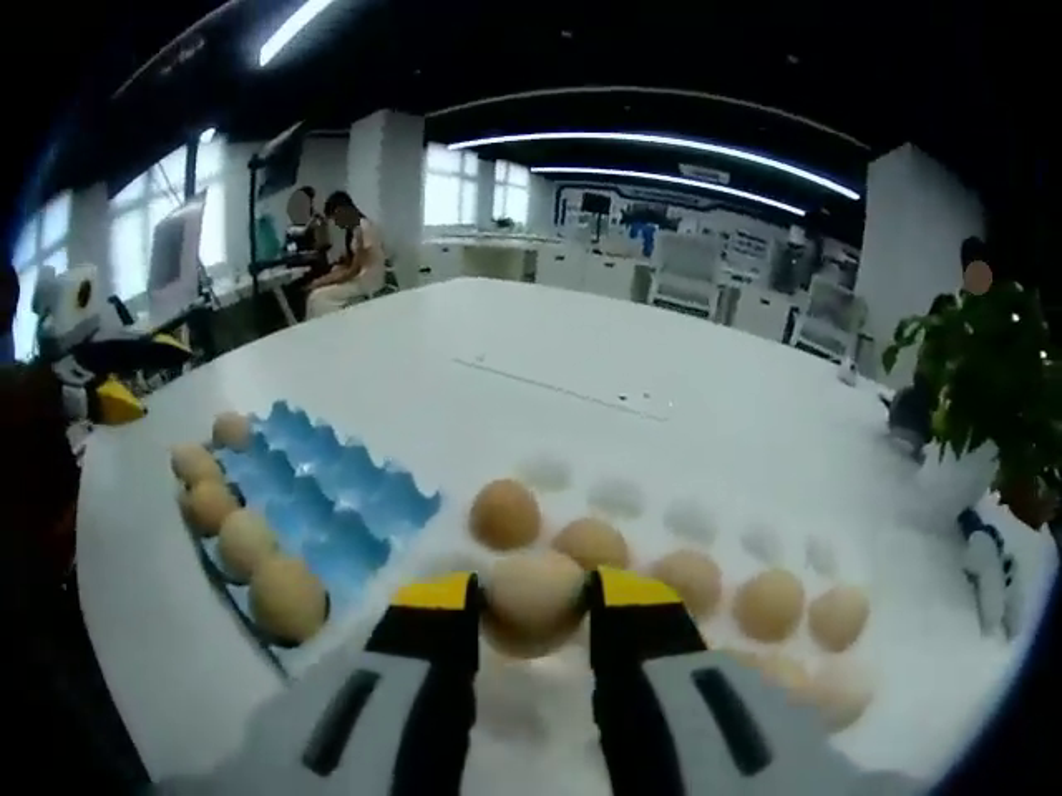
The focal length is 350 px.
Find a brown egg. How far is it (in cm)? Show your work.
Location: (503, 518)
Endpoints: (470, 514), (540, 514)
Apparent span = 540 - 470 = 70 px
True span ≈ 3.8 cm
Depth = focal length · true span / apparent span = 350 · 3.8 / 70 = 19.0 cm
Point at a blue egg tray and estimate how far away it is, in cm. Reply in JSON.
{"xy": [341, 509], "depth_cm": 17.7}
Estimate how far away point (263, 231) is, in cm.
114.7
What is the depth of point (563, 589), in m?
0.10
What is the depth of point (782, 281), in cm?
228.8
